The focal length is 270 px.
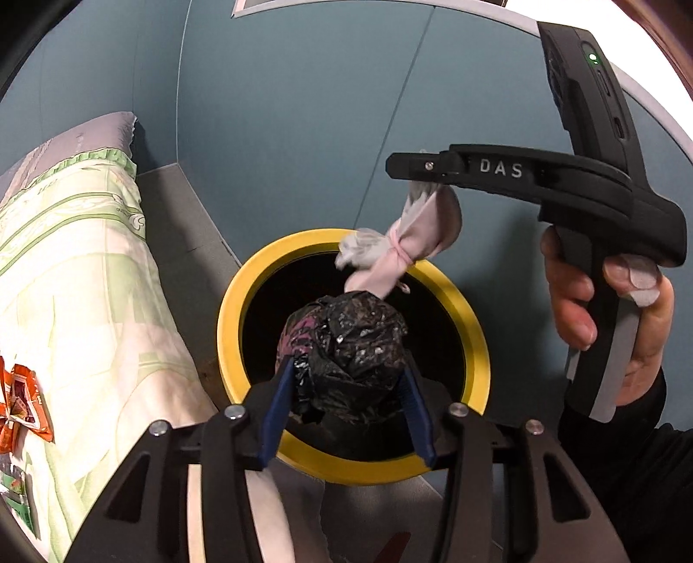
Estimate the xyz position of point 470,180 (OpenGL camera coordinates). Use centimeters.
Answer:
(5.6, 5.1, -10.2)

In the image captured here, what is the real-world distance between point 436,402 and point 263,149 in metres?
0.637

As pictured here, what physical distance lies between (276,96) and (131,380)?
0.556 meters

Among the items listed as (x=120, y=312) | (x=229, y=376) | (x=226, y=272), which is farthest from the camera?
(x=226, y=272)

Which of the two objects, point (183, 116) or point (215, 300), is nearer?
point (215, 300)

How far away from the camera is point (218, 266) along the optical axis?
906 mm

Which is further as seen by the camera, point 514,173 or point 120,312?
point 120,312

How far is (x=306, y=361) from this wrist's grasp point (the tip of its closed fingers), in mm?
31

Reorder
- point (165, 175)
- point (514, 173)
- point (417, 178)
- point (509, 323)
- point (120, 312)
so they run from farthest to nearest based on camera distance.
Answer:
1. point (165, 175)
2. point (509, 323)
3. point (120, 312)
4. point (417, 178)
5. point (514, 173)

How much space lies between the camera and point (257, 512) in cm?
15.9

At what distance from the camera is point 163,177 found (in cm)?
116.8

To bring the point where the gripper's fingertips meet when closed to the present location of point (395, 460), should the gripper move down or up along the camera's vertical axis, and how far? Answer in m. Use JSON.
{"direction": "down", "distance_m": 0.091}

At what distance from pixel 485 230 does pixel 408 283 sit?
11.9 centimetres

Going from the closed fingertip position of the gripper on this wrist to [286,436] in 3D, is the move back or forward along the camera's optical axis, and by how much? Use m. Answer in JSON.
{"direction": "forward", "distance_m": 0.031}

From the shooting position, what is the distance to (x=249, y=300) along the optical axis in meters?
0.232

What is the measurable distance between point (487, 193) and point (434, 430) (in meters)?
0.272

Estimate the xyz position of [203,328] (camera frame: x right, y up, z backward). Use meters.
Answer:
(-0.449, -0.108, -0.749)

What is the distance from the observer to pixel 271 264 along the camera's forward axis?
0.842 feet

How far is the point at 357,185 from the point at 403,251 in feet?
0.849

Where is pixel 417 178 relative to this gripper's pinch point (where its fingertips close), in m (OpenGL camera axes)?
(0.045, 0.107, -0.021)

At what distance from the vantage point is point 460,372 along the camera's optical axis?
10.44 inches

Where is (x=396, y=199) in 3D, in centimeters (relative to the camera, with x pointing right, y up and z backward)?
(6.9, 13.2, -35.0)

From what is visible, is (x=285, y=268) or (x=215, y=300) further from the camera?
(x=215, y=300)

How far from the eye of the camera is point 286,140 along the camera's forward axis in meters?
0.465

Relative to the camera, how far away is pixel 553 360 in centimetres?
25.4

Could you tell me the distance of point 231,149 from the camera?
0.665 meters

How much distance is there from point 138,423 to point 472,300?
0.394 meters
